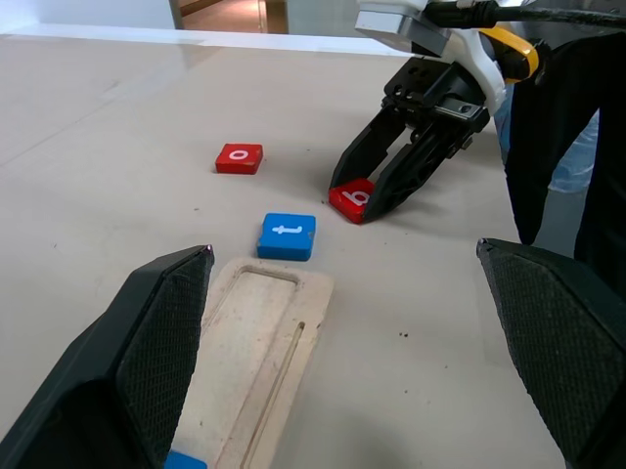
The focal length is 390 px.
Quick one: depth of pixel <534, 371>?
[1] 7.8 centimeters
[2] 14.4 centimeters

[1]

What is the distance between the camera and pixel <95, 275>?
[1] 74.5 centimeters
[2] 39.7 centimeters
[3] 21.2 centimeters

[3]

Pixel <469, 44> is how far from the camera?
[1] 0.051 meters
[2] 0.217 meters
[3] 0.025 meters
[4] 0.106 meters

[2]

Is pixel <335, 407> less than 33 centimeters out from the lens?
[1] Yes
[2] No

[1]

